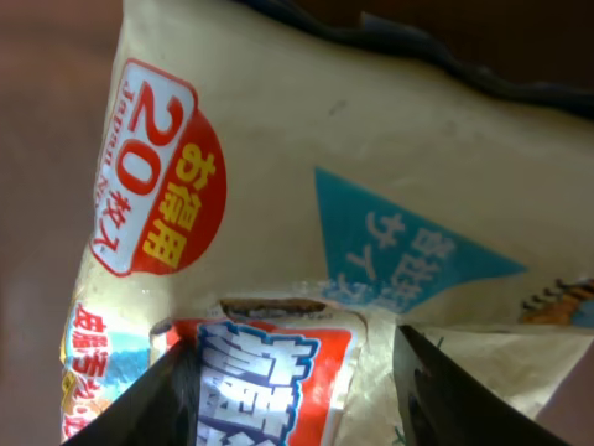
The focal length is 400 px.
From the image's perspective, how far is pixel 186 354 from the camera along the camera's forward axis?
89 mm

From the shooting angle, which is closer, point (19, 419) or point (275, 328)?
point (275, 328)

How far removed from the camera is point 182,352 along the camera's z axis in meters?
0.087

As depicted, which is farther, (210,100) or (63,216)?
(63,216)

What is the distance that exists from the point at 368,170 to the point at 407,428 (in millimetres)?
59

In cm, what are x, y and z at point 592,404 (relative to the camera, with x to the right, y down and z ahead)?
(8.6, 5.3, 11.9)

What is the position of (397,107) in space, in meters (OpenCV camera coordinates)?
(0.024, -0.027, 0.095)

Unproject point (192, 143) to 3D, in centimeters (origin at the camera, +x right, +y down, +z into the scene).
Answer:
(-2.4, -1.8, 9.0)

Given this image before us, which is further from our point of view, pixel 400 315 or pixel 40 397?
pixel 40 397

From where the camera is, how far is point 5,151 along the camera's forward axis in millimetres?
114

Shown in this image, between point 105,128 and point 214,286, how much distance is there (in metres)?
0.053

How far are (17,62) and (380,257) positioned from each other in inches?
4.30

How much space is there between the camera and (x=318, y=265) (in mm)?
100

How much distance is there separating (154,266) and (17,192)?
0.057 metres

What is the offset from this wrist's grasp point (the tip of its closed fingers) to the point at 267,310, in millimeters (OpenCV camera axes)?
(-4, -12, 6)

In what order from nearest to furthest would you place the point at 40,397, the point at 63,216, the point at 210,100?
the point at 210,100, the point at 63,216, the point at 40,397

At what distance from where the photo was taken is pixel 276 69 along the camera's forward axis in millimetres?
91

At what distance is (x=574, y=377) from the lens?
0.117m

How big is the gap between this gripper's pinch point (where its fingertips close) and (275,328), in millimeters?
11

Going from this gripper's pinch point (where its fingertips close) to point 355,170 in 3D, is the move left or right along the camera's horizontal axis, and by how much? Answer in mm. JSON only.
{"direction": "right", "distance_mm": 18}

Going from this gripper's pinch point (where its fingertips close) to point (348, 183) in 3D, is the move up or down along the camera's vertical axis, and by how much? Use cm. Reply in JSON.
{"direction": "up", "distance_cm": 4.4}

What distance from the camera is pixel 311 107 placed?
0.093 m

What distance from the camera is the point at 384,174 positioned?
0.322 ft

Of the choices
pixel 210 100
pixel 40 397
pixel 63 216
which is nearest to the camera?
pixel 210 100

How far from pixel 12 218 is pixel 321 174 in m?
0.098

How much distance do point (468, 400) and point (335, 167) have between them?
5.5 centimetres

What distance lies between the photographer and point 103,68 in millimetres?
103
